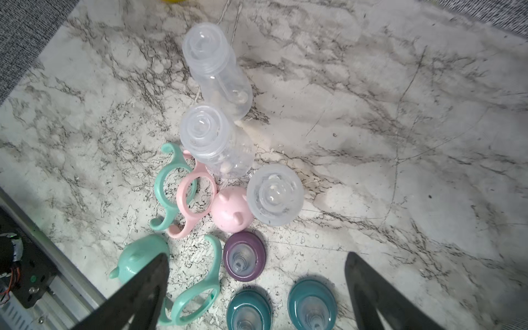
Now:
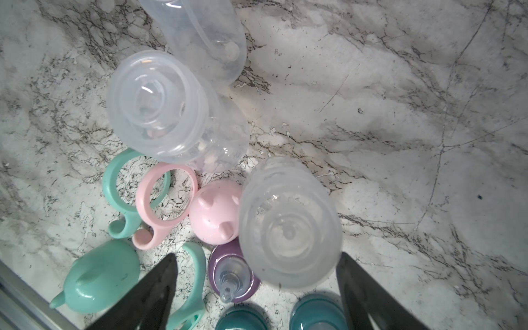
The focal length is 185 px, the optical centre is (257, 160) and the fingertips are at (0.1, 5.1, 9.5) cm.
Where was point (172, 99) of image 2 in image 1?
[213, 127]
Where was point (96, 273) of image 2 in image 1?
[142, 253]
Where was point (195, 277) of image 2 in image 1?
[212, 263]
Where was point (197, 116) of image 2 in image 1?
[225, 135]
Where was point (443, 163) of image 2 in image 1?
[399, 171]
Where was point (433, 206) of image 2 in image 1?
[395, 204]
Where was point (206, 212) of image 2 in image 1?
[224, 205]
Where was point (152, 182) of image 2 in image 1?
[187, 185]
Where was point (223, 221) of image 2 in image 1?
[237, 211]
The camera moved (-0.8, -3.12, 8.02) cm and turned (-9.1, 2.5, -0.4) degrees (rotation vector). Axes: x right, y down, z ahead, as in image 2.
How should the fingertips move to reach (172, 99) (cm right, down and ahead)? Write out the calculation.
Match in image 1: (213, 127)
Lens distortion: small
With the camera's turn undone = (213, 127) rotated by (9.1, -2.5, 0.4) degrees = (203, 95)
Parallax in x = 203 - 172 = 31 px
Pixels from centre = 203 - 257 = -54 px
Depth = (focal length · move right - pixels from centre · move ahead) / parallax = (185 · (-0.8) - (-54) · 8.02) / 31 = (-148 - (-433.08)) / 31 = 285.08 / 31 = 9.2 cm
Right of the camera ≈ -4.2 cm
Down from the camera ≈ -2.8 cm
From the fingertips = (right, down, depth) - fingertips = (-4.2, -2.8, 9.2) - (0.1, 5.1, 9.5) = (-4.3, -7.9, -0.3) cm
Between the fingers? no
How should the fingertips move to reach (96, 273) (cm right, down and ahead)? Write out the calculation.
Match in image 1: (142, 253)
Lens distortion: small
With the camera's turn undone = (142, 253) rotated by (9.1, -2.5, 0.4) degrees = (138, 220)
Parallax in y = 220 - 273 = -53 px
Pixels from centre = 220 - 160 = 60 px
Depth = (focal length · move down - pixels from centre · move ahead) / parallax = (185 · (-3.12) - 60 · 8.02) / (-53) = (-577.2 - 481.2) / (-53) = -1058.4 / (-53) = 20.0 cm
Right of the camera ≈ -17.3 cm
Down from the camera ≈ 11.5 cm
From the fingertips = (right, down, depth) - fingertips = (-17.3, 11.5, 20.0) - (0.1, 5.1, 9.5) = (-17.4, 6.4, 10.5) cm
Between the fingers? no
